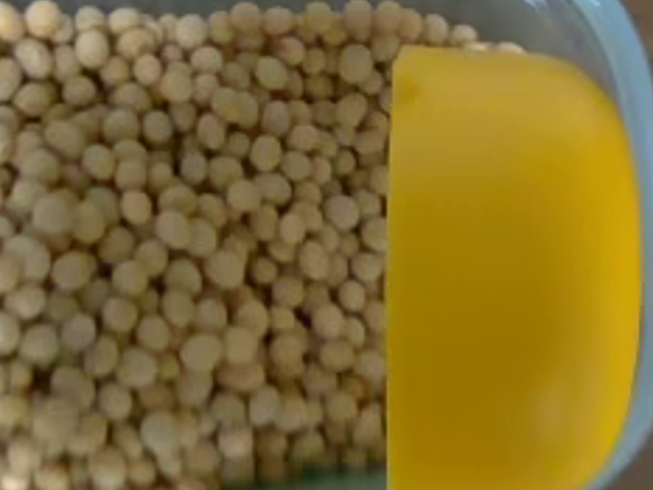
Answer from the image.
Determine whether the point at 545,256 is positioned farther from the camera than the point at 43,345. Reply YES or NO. NO.
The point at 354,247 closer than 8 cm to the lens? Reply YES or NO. NO.
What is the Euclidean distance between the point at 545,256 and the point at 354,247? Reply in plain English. Around 9.0 cm.
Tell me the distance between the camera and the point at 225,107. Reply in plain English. 17.3 cm from the camera.
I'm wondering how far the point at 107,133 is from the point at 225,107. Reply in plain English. approx 2.2 cm
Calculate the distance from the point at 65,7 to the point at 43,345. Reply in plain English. It comes to 6.1 cm.
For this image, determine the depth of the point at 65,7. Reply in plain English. It's 16.8 cm away.
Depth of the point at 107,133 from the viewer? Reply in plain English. Its depth is about 16.5 cm.
